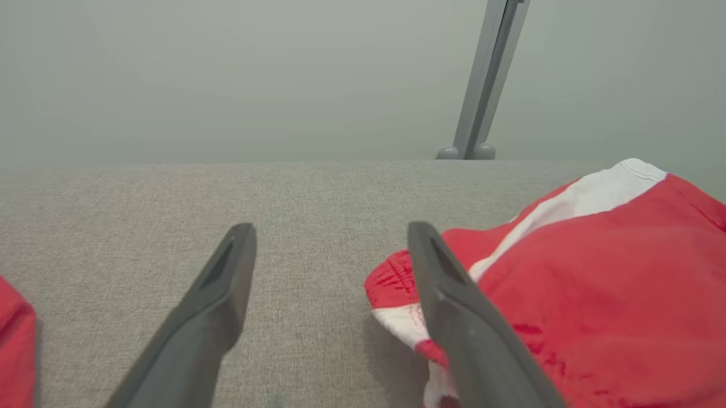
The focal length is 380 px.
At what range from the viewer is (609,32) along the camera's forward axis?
2.026ft

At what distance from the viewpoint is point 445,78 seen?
612 millimetres

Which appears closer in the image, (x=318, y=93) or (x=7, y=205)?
(x=7, y=205)

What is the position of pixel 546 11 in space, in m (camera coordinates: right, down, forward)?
(0.277, -0.291, 0.587)

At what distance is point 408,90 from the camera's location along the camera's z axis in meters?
0.611

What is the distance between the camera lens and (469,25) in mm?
572

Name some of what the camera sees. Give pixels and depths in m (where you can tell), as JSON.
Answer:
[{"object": "grey post", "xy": [497, 41], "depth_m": 0.602}, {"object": "garment", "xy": [621, 314]}]

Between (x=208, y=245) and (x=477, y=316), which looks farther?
(x=208, y=245)

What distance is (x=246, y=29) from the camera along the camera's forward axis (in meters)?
0.517

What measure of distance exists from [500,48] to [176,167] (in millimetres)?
519

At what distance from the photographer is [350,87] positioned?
59.0 cm

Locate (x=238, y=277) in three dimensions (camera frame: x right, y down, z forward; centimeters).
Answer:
(-2.8, 1.7, 8.5)

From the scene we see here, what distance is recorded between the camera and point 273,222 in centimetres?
25.4

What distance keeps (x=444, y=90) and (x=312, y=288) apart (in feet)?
1.645

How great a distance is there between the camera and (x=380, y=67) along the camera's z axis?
1.909 ft

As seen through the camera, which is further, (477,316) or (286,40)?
(286,40)

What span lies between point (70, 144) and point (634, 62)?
0.919 metres

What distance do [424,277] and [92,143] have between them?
2.126 feet
